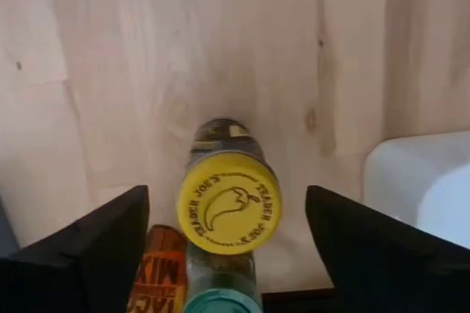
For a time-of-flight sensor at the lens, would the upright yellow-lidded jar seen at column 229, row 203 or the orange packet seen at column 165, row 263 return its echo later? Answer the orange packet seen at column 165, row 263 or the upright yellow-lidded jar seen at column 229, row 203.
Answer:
the orange packet
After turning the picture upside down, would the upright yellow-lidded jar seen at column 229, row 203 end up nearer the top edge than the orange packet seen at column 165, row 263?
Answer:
no
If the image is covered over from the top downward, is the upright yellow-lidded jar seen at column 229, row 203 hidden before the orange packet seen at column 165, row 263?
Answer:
yes
